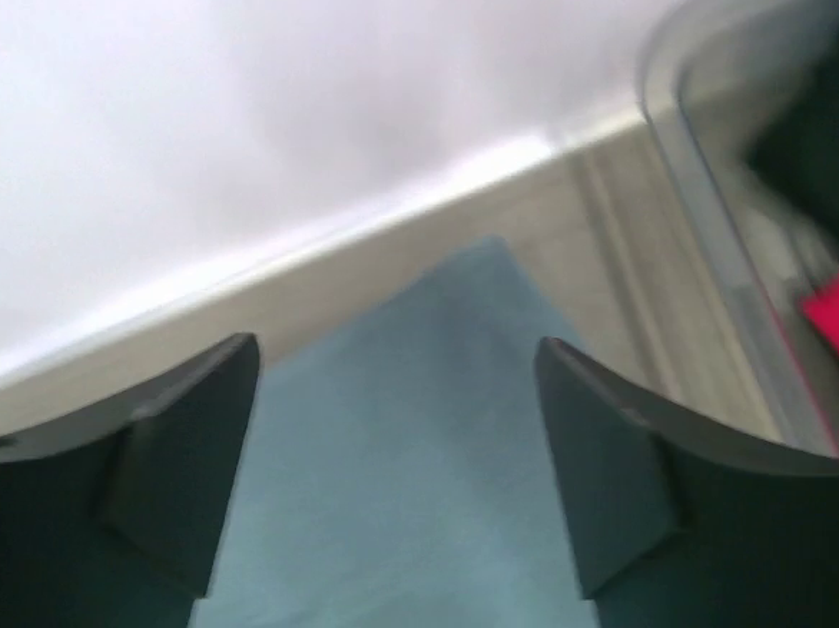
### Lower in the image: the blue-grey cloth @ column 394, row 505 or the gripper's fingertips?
the blue-grey cloth @ column 394, row 505

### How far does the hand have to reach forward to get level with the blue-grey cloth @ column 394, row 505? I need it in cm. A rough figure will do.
2cm

